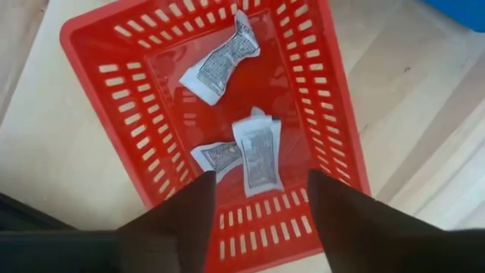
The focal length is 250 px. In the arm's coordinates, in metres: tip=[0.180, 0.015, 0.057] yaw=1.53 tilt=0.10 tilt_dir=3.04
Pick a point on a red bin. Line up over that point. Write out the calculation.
Red bin: at (144, 164)
Where the gripper would land: (256, 141)
Offset right in the image ≈ -0.066 m
Offset up in the image ≈ -0.005 m
Image right, in the arm's axes = (cos(yaw), sin(yaw)) = (cos(1.53), sin(1.53)) = (0.041, 0.999)
Image up, in the arm's axes = (-sin(yaw), cos(yaw)) = (-0.999, 0.041)
Move = offset right · image right + offset up · image up = -0.066 · (0.041, 0.999) + (-0.005) · (-0.999, 0.041) = (0.002, -0.066) m
Target = tip + move = (0.180, 0.015) + (0.002, -0.066) = (0.182, -0.051) m
Distance to move = √(0.002² + (-0.066)²) = 0.066 m
Lined up to begin with (within 0.02 m)? 0.066 ≥ 0.02, so no
